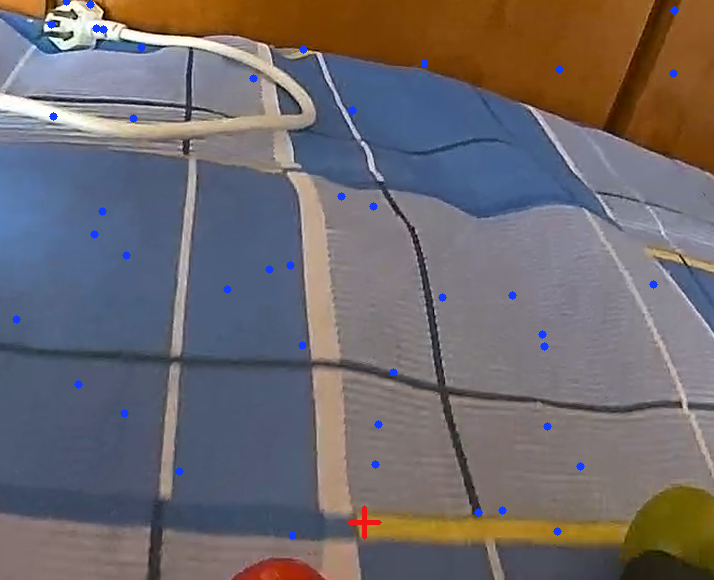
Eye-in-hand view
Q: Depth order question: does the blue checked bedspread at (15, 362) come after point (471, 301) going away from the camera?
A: No.
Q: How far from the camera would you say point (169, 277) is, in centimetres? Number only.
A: 18.6
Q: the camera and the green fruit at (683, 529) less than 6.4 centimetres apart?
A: No.
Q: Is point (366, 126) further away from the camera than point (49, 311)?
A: Yes.
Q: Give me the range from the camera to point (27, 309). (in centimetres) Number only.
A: 16.6
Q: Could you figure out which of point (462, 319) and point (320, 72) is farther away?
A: point (320, 72)
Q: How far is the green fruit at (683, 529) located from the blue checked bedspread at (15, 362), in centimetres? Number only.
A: 17.0
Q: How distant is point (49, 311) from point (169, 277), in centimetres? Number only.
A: 3.6
